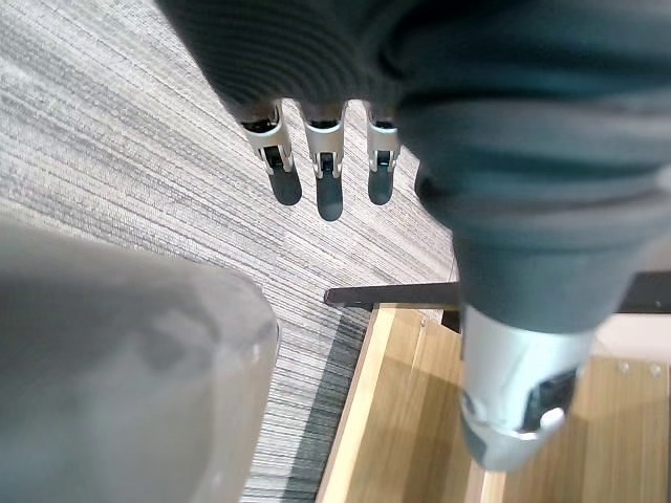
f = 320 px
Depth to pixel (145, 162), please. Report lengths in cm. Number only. 35.4
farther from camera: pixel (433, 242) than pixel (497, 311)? yes
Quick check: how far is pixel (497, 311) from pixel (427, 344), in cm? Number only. 40.6
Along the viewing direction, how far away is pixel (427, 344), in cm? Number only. 43.9
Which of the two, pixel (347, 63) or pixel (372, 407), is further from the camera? pixel (372, 407)
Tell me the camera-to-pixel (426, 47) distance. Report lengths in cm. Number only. 4.5
